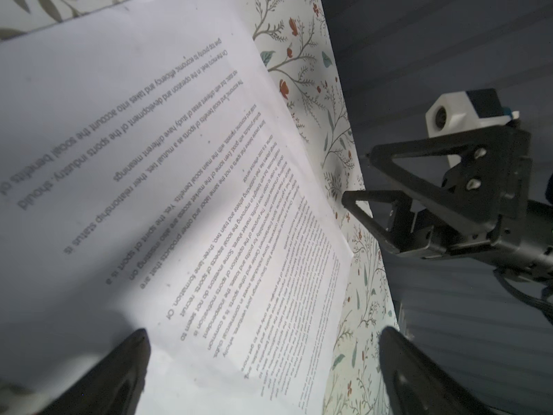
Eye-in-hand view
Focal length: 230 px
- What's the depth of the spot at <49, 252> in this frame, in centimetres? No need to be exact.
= 8
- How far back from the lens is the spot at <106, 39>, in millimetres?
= 96
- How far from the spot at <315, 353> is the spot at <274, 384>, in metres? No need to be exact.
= 0.06
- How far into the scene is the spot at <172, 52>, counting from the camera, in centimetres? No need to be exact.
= 12
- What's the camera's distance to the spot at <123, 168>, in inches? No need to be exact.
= 4
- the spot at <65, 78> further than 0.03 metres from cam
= Yep
